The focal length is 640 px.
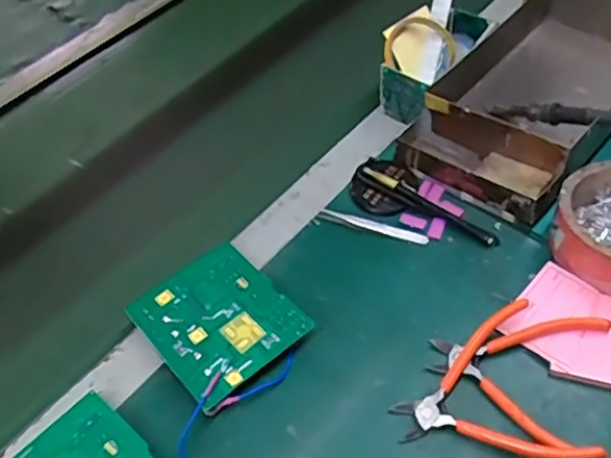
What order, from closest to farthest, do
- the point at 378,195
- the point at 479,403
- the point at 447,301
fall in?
the point at 479,403
the point at 447,301
the point at 378,195

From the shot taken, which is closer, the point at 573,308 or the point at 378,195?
the point at 573,308

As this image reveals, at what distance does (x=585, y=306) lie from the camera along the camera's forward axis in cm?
54.8

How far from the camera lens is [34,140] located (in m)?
0.770

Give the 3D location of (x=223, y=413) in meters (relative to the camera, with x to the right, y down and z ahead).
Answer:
(-0.067, 0.149, 0.517)

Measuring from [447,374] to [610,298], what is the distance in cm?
16.2

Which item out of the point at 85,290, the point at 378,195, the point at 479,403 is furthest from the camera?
the point at 85,290

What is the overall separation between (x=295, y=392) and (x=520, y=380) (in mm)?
183

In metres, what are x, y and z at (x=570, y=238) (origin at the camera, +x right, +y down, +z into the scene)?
(0.226, 0.008, 0.545)

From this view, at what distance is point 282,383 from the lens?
53.1cm

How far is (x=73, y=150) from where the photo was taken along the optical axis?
74.8cm

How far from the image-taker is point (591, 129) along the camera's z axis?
0.612 meters

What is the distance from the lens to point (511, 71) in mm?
729

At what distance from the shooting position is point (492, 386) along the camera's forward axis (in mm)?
510

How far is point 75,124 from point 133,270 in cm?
19.7

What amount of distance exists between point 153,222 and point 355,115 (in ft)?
0.874

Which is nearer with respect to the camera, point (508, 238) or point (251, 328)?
point (251, 328)

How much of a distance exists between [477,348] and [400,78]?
0.306 m

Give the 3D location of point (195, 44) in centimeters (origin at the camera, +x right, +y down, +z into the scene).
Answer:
(-16.5, -27.7, 95.9)

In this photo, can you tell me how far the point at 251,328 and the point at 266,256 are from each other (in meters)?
0.110

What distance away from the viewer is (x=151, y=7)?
93.4cm

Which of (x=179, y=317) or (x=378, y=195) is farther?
(x=378, y=195)

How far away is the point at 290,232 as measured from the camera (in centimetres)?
64.1
